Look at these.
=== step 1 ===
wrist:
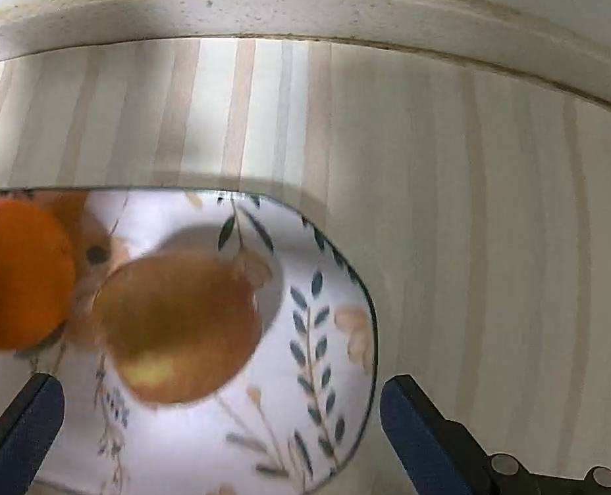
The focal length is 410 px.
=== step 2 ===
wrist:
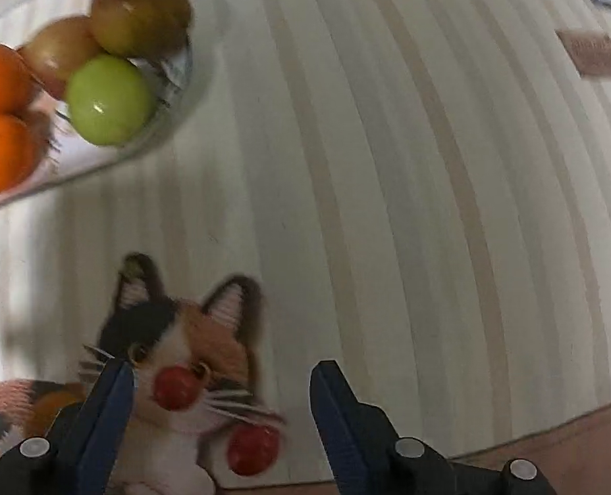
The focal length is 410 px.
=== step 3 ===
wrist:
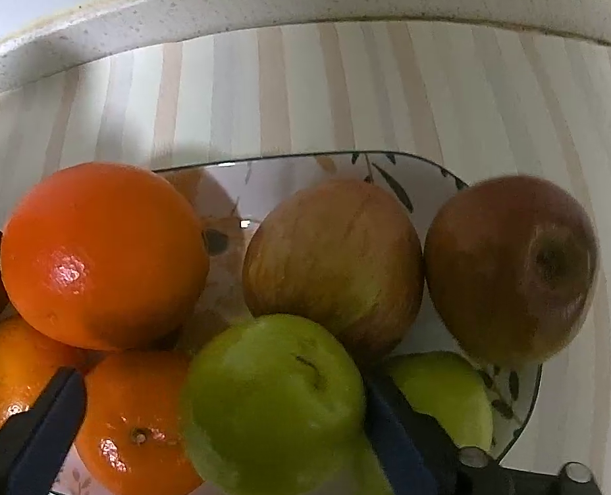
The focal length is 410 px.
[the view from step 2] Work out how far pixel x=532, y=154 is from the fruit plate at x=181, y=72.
23.8 centimetres.
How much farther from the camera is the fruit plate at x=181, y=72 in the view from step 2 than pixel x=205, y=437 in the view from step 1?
5.5 centimetres.
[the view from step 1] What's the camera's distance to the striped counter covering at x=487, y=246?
21.4 centimetres.
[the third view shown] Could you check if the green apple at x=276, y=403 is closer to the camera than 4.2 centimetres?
No.
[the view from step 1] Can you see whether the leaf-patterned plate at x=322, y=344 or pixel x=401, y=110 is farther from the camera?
Pixel x=401, y=110.
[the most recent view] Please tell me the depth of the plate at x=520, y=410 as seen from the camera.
14.2 centimetres.
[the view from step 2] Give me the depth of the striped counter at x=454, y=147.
24.3 centimetres.
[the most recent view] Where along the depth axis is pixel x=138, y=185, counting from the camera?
13.5 centimetres.
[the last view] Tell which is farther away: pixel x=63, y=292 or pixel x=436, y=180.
Pixel x=436, y=180.
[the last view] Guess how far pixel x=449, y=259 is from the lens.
12.2 centimetres.
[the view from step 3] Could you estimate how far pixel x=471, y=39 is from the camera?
22.3 centimetres.
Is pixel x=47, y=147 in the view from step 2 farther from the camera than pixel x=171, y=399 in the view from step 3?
Yes.
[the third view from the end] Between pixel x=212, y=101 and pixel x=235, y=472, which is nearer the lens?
Pixel x=235, y=472.
